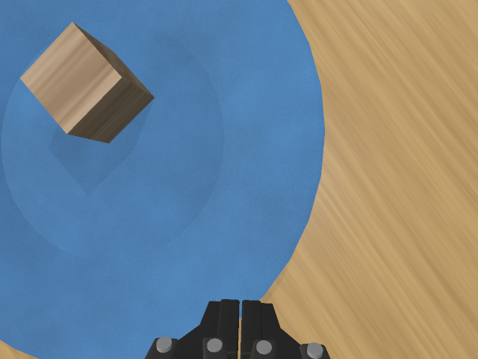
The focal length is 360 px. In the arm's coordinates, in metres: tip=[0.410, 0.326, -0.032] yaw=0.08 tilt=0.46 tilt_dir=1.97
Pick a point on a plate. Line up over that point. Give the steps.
Plate: pixel (161, 180)
Where the gripper would land: (247, 303)
Error right in the picture ~ -0.046 m
Error up in the picture ~ 0.051 m
Picture right, in the arm's axes = (cos(yaw), sin(yaw)) = (cos(0.08), sin(0.08)) = (0.997, 0.080)
Picture up, in the arm's axes = (-sin(yaw), cos(yaw)) = (-0.080, 0.997)
Move = error right * picture right + error up * picture up = -0.046 * (0.997, 0.080) + 0.051 * (-0.080, 0.997) = (-0.050, 0.047) m
Goal = tip + move = (0.410, 0.326) + (-0.050, 0.047) = (0.360, 0.373) m
Length of the move = sqrt((-0.050)**2 + 0.047**2) = 0.069 m
Already lined up (within 0.02 m)? 0.069 >= 0.02, so no
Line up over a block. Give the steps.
Block: pixel (86, 86)
Where the gripper would land: (247, 303)
Error right in the picture ~ -0.066 m
Error up in the picture ~ 0.088 m
Picture right, in the arm's axes = (cos(yaw), sin(yaw)) = (cos(0.08), sin(0.08)) = (0.997, 0.080)
Picture up, in the arm's axes = (-sin(yaw), cos(yaw)) = (-0.080, 0.997)
Move = error right * picture right + error up * picture up = -0.066 * (0.997, 0.080) + 0.088 * (-0.080, 0.997) = (-0.073, 0.082) m
Goal = tip + move = (0.410, 0.326) + (-0.073, 0.082) = (0.337, 0.408) m
Length of the move = sqrt((-0.073)**2 + 0.082**2) = 0.110 m
Already lined up (within 0.02 m)? 0.110 >= 0.02, so no
